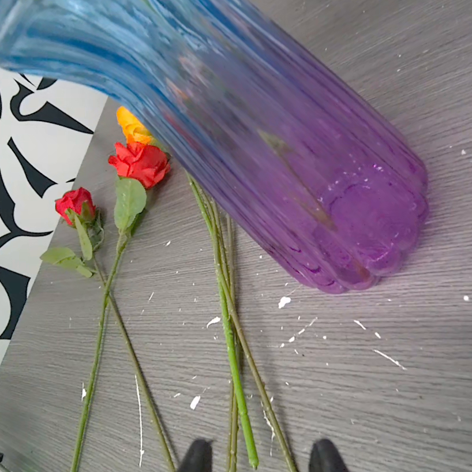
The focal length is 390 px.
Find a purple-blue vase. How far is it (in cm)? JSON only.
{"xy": [101, 4], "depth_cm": 12.1}
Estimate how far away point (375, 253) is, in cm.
21.0
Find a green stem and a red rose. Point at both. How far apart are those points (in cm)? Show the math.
Green stem: pixel (124, 238), depth ~ 51.3 cm
Red rose: pixel (139, 161), depth ~ 48.5 cm
Difference in the image plane ~ 9.4 cm
Depth difference = 51.3 - 48.5 = 2.8 cm
Straight-line distance = sqrt(difference in the image plane**2 + depth difference**2) = sqrt(9.4**2 + 2.8**2) = 9.8 cm
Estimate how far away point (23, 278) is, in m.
0.75
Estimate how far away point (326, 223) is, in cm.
19.5
